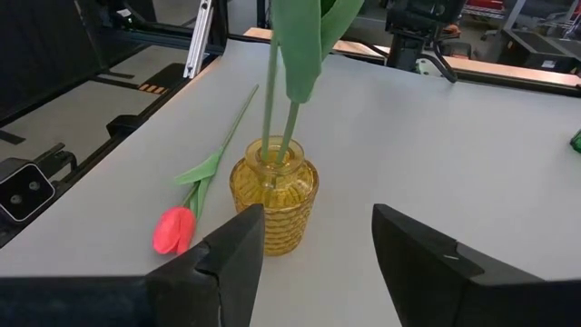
Q1. What's the distance to point (x=77, y=124) from the camera position?
Options: 802 mm | 1698 mm | 179 mm | 379 mm
A1. 1698 mm

Q2. Which one is deeper in the image, point (x=388, y=94) or point (x=17, y=105)?
Options: point (x=17, y=105) | point (x=388, y=94)
A2. point (x=17, y=105)

Q3. Say the depth of point (x=261, y=301).
Options: 132 mm | 238 mm
A3. 238 mm

Q4. Is point (x=169, y=265) less than 130 mm from the camera?
Options: Yes | No
A4. Yes

Q5. i need the depth for point (x=232, y=127)
Options: 274 mm | 183 mm | 409 mm
A5. 409 mm

